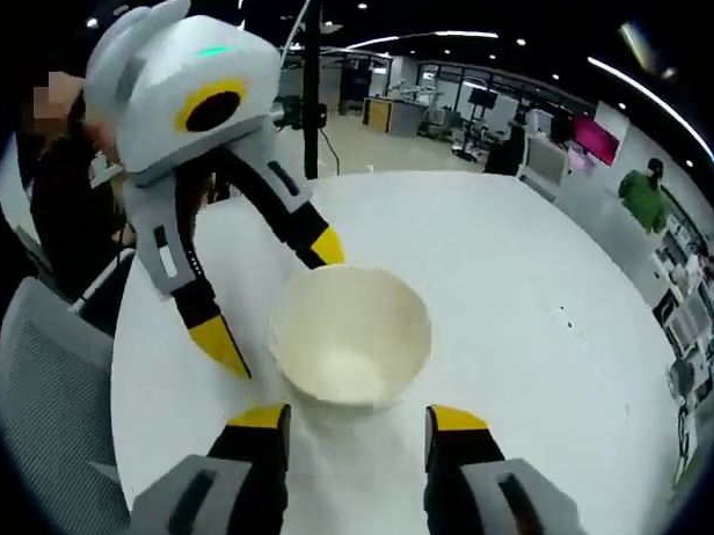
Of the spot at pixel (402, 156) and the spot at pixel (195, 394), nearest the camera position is the spot at pixel (195, 394).
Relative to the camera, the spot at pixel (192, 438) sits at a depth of 5.2 inches.
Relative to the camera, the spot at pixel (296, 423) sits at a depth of 6.4 inches.
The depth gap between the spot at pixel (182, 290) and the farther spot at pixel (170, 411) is 1.6 inches.
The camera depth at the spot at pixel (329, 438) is 6.2 inches.
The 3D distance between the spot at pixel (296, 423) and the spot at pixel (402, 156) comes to 131.3 inches.
